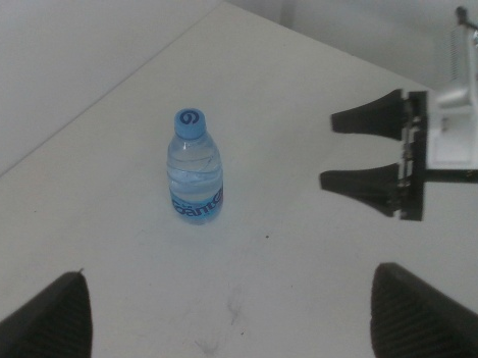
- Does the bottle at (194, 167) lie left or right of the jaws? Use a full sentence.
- The side of the gripper that the bottle at (194, 167) is on is the left.
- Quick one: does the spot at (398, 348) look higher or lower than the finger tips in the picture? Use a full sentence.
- In the picture, the spot at (398, 348) appears lower than the finger tips.
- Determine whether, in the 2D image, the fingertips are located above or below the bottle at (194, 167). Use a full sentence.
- In the 2D image, the fingertips are below the bottle at (194, 167).
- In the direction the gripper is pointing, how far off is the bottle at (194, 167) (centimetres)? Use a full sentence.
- Projected onto the approach axis, the distance from the fingertips to the bottle at (194, 167) comes to 35.8 cm.
